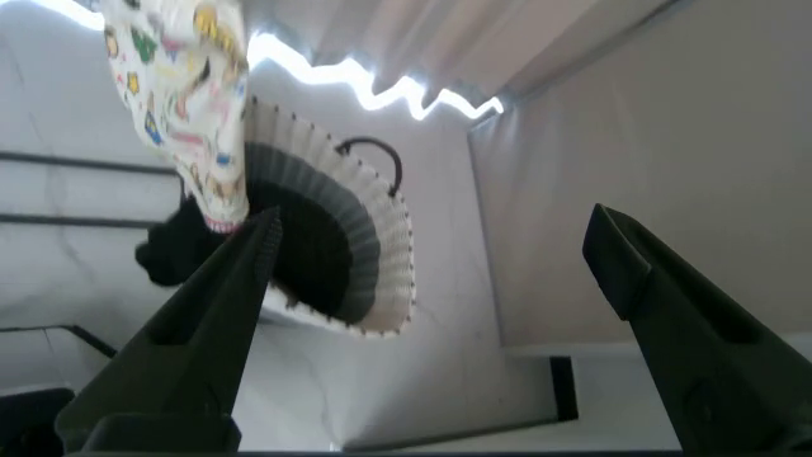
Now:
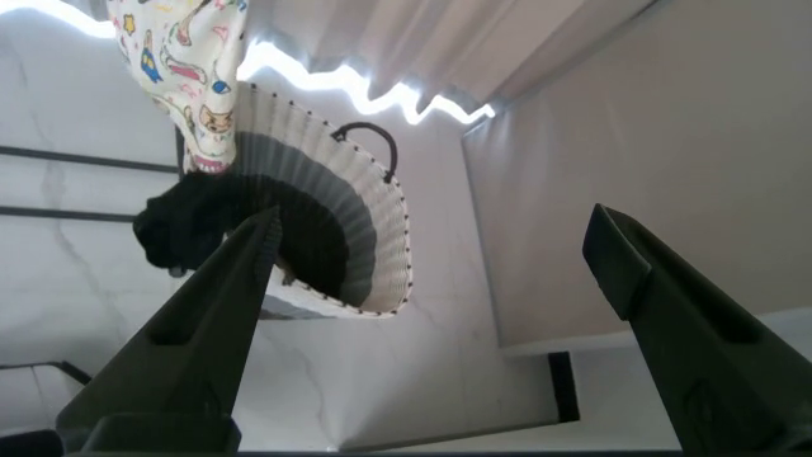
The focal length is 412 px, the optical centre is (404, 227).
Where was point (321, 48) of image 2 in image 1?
[324, 43]
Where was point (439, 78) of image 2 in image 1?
[446, 72]
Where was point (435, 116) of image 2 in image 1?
[441, 110]
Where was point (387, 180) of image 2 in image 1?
[392, 195]
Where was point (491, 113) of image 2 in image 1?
[499, 108]
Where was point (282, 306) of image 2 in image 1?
[286, 320]
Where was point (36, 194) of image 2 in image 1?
[38, 201]
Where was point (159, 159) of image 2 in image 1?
[160, 162]
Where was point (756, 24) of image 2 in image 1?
[782, 32]
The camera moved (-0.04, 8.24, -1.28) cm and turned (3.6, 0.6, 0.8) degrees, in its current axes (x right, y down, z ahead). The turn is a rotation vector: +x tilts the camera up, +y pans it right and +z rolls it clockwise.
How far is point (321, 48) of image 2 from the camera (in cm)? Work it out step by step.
In image 1: (324, 43)
Lens distortion: small
With the camera's turn undone = (324, 43) rotated by (-3.6, -0.6, -0.8) degrees = (319, 74)
Shift in y = 74 - 48 = 26 px
Pixels from centre = 74 - 227 = -153 px
Depth = (focal length * move down - pixels from centre * move ahead) / shift = (412 * 8.24 - (-153) * (-1.28)) / 26 = (3394.88 - 195.84) / 26 = 3199.04 / 26 = 123.0 cm
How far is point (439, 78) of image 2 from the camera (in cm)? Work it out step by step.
In image 1: (446, 72)
Lens distortion: small
With the camera's turn undone = (446, 72) rotated by (-3.6, -0.6, -0.8) degrees = (439, 101)
Shift in y = 101 - 78 = 23 px
Pixels from centre = 101 - 227 = -126 px
Depth = (focal length * move down - pixels from centre * move ahead) / shift = (412 * 8.24 - (-126) * (-1.28)) / 23 = (3394.88 - 161.28) / 23 = 3233.6 / 23 = 140.6 cm
